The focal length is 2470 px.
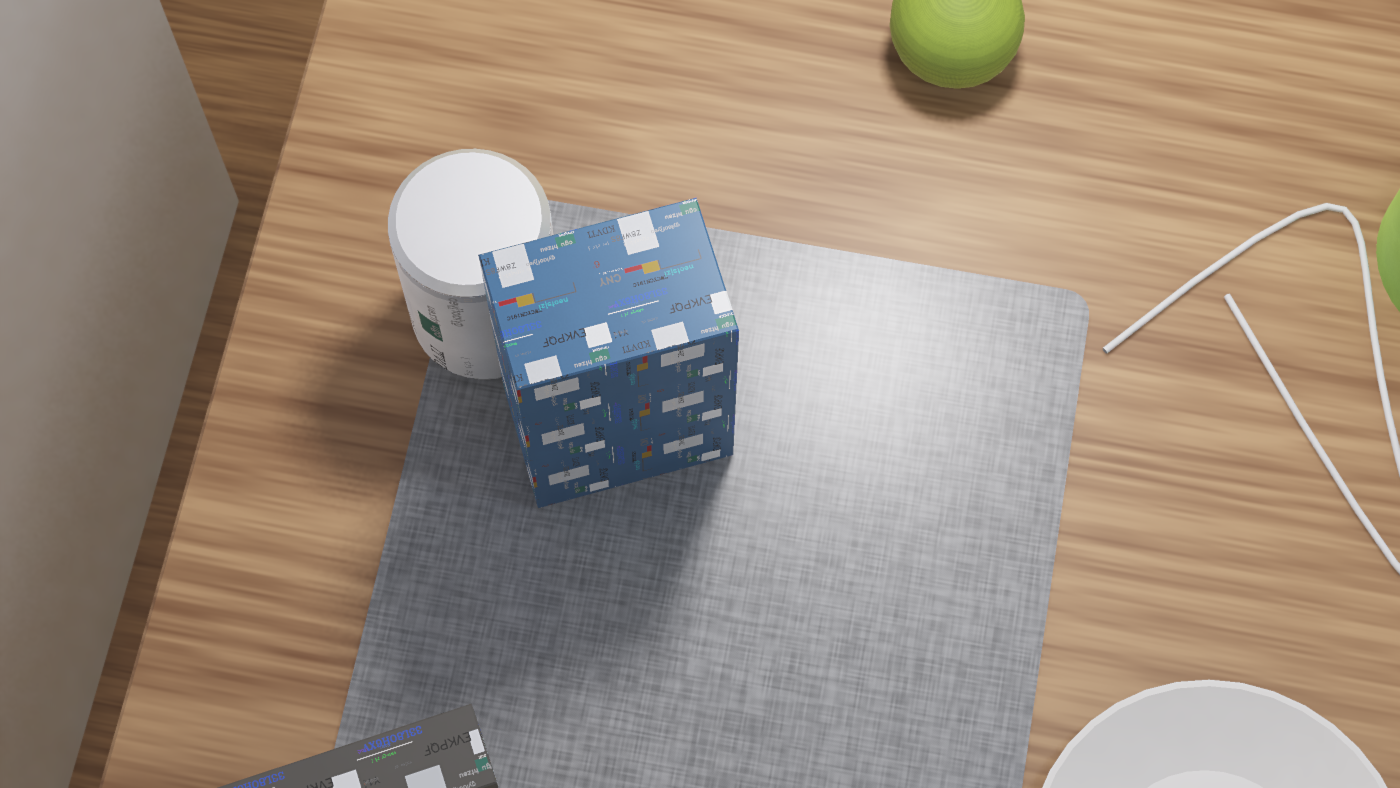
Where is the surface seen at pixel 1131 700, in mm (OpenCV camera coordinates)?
(197, 140, 1128)

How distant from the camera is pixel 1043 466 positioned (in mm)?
1193

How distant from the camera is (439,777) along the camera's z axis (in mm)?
1088

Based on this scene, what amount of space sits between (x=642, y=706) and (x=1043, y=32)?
412 mm

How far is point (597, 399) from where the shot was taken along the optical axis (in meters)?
1.074

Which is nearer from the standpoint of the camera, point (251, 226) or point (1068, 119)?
point (1068, 119)

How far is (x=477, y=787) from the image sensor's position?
42.79 inches

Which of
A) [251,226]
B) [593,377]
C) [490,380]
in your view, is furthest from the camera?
[251,226]

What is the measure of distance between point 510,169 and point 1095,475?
0.318 meters

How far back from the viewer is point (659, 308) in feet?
3.445

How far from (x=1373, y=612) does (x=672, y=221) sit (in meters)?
0.389

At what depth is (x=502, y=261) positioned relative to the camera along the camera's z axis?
105.8cm

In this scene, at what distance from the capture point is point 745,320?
1220 mm

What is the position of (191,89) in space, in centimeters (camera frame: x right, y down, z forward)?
(-38.2, -22.9, 185.7)

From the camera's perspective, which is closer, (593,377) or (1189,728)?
(593,377)

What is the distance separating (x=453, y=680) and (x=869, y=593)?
0.200m

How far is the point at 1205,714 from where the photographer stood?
1134 mm
